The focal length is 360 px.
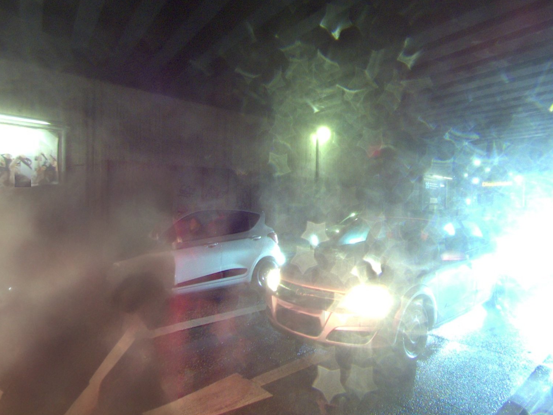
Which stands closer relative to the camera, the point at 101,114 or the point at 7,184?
the point at 7,184

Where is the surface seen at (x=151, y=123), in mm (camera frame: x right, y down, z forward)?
(-3907, -2550, 11336)

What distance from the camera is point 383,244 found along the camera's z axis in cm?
538

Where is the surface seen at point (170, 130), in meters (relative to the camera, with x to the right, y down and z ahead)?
(-3.46, -2.41, 11.76)

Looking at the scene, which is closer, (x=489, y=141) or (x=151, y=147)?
(x=151, y=147)

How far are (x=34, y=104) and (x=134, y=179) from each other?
3119 mm

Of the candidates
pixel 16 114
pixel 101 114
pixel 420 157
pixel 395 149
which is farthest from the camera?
pixel 420 157

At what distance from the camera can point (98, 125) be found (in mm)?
10333

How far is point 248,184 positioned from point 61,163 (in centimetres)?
640

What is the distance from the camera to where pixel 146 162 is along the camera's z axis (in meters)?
11.3

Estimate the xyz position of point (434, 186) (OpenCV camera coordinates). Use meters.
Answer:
(10.72, -1.36, 24.66)

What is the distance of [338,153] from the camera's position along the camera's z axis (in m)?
17.7

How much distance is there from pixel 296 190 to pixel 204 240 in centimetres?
1043

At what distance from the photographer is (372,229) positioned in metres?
5.63

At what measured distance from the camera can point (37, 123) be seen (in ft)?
30.0

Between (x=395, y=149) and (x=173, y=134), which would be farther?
(x=395, y=149)

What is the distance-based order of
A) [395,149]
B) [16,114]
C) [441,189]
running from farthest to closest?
[441,189], [395,149], [16,114]

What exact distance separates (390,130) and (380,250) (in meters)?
15.1

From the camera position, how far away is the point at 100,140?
10.4 metres

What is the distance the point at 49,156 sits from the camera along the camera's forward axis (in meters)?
9.39

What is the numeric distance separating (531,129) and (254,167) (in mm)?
14611

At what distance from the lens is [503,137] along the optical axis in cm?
2081

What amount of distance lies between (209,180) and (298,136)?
16.1 feet
